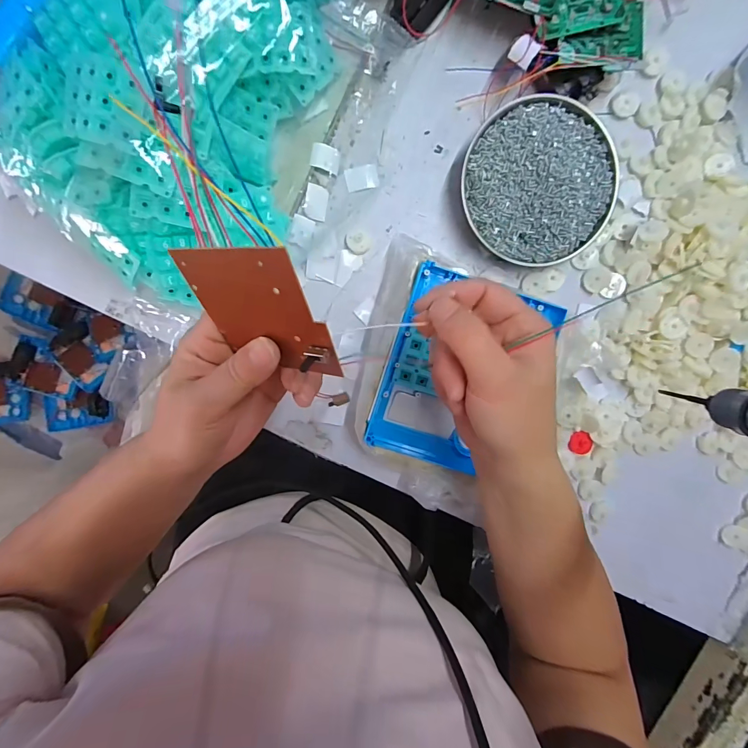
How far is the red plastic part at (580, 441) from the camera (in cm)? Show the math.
Edge pixels: (567, 443), (593, 443)
Real span ≈ 2.6 cm
Span in the image = 593 - 567 = 26 px
Focal length ≈ 390 px
Distance = focal length · real span / span in the image = 390 · 2.6 / 26 = 39.0 cm
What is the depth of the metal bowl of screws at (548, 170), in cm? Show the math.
Edge pixels: (539, 93), (539, 268)
Real span ≈ 15.5 cm
Span in the image = 268 - 93 = 175 px
Distance = focal length · real span / span in the image = 390 · 15.5 / 175 = 34.5 cm
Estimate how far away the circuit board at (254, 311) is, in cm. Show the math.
Edge pixels: (169, 251), (343, 375)
Real span ≈ 10.5 cm
Span in the image = √((343 - 169)² + (375 - 251)²) = 214 px
Distance = focal length · real span / span in the image = 390 · 10.5 / 214 = 19.1 cm
